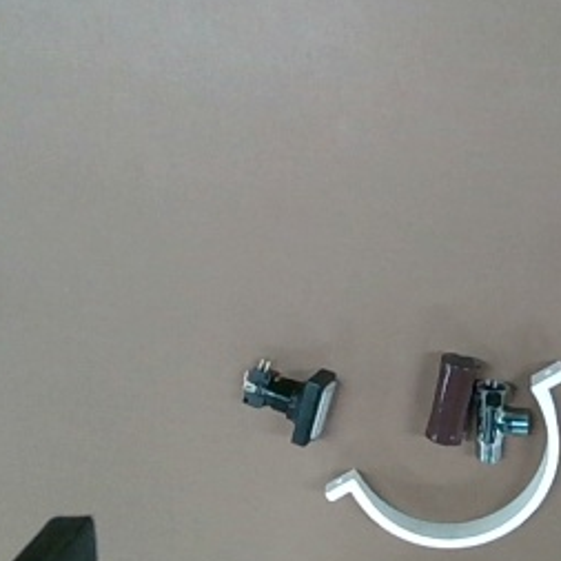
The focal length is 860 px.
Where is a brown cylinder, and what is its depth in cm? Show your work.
Position in the image: (457, 373)
Edges: (443, 445), (463, 356)
Span in the image = √((463 − 443)² + (445 − 356)²) = 91 px
True span ≈ 6.5 cm
Distance from the camera = focal length × true span / span in the image = 860 × 6.5 / 91 = 61.4 cm
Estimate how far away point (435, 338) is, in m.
0.627
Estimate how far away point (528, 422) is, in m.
0.619
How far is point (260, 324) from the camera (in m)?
0.634
